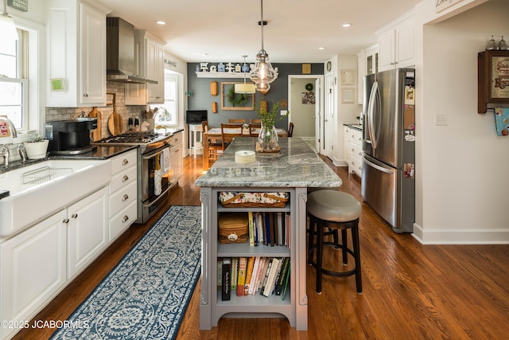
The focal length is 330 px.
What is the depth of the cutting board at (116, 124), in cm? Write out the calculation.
Opposite edges: (115, 110), (115, 136)
Real size: about 34.4 cm
Size in pixels = 136 - 110 = 26 px
Distance = focal length * real size / size in pixels = 330 * 34.4 / 26 = 436.6 cm
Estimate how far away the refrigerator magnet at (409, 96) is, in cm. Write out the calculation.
Opposite edges: (409, 85), (409, 105)
Real size: about 19.5 cm
Size in pixels = 105 - 85 = 20 px
Distance = focal length * real size / size in pixels = 330 * 19.5 / 20 = 321.8 cm
